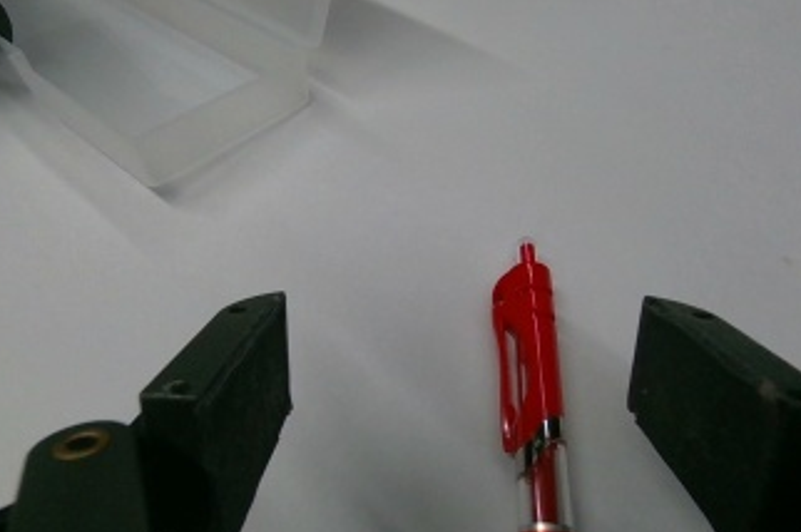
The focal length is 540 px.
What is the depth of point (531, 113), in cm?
19.3
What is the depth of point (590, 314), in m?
0.15
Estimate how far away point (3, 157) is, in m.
0.19
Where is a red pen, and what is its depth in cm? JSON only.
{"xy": [523, 294], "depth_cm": 13.8}
